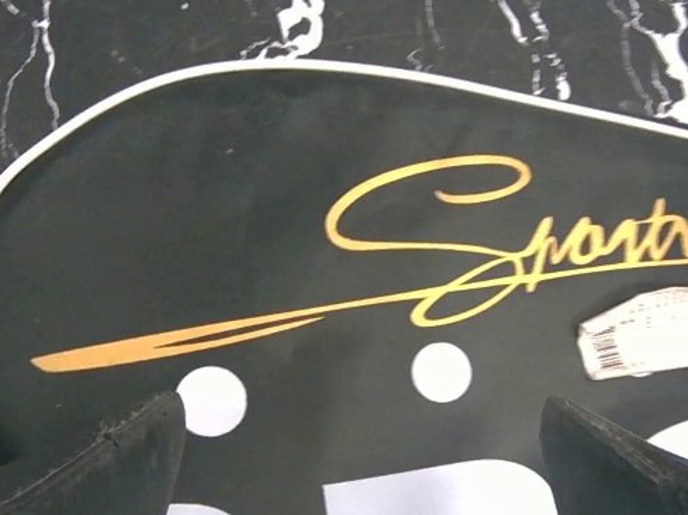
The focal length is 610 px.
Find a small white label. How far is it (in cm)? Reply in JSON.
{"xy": [673, 329], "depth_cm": 20.3}
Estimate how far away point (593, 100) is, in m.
0.240
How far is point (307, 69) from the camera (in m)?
0.197
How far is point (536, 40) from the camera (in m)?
0.238
